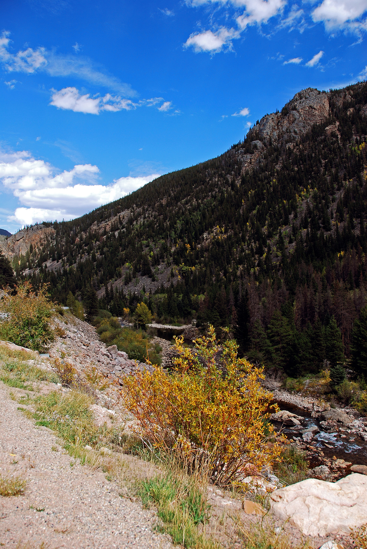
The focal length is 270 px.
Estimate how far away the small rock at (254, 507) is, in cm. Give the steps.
Edge pixels: (243, 509), (266, 511)
Actual span ~ 39.2 cm
Span in pixels = sqrt((266 - 243)**2 + (511 - 509)**2) = 23 px
Depth = focal length * actual span / span in pixels = 270 * 39.2 / 23 = 460.2 cm
